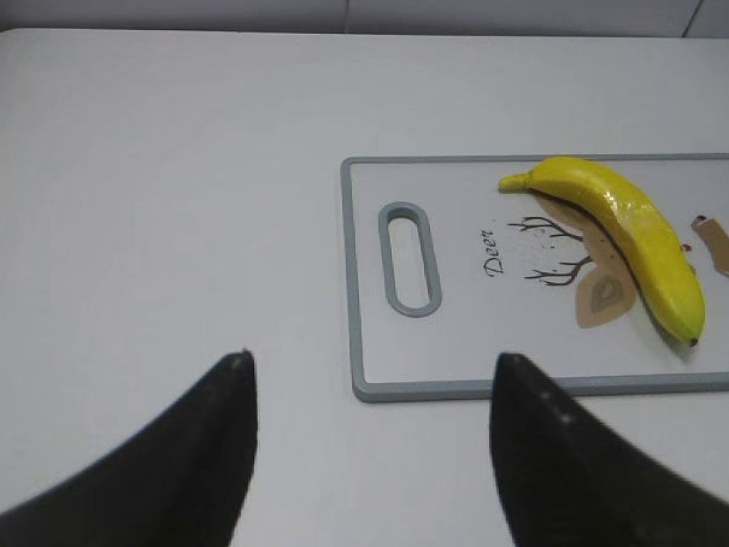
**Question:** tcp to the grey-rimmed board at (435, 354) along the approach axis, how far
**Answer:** 0.245 metres

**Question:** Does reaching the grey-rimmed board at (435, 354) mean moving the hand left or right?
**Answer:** right

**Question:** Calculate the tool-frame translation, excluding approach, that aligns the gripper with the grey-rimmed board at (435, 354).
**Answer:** 0.046 metres right / 0.138 metres down

